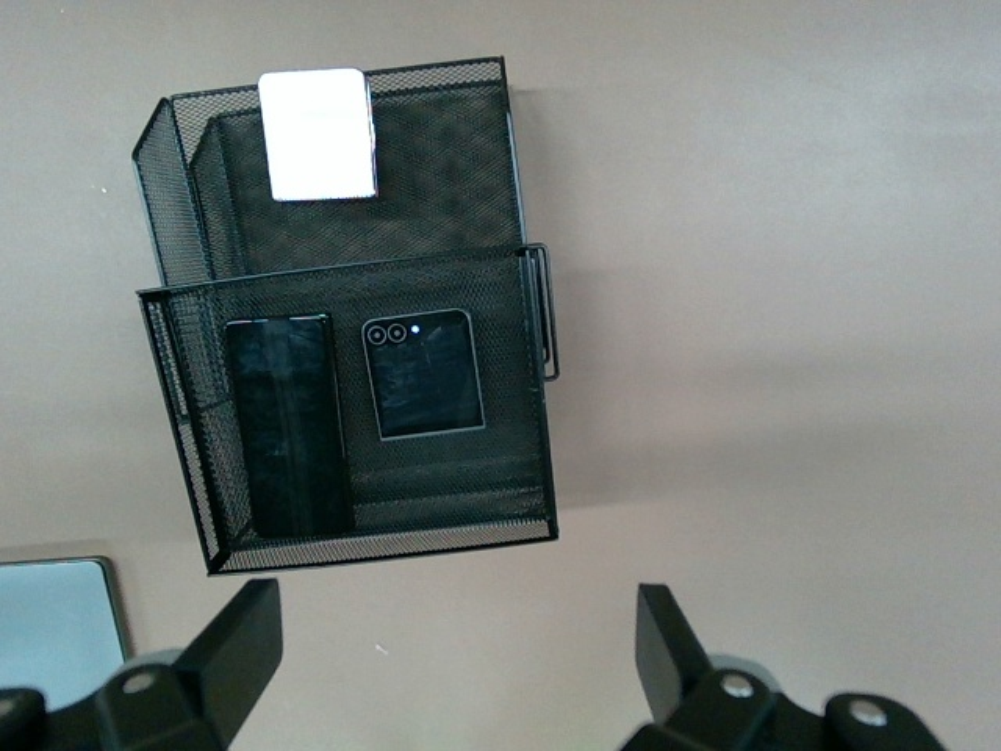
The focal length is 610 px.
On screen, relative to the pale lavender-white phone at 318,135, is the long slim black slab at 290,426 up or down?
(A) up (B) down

(B)

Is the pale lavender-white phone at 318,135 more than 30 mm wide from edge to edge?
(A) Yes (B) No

(A)

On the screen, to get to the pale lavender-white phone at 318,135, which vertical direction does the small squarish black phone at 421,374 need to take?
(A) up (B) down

(A)

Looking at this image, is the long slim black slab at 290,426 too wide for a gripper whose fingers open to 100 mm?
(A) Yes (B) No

(B)

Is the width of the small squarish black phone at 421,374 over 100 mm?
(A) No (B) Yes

(A)

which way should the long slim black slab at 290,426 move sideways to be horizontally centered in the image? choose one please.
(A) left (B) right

(B)

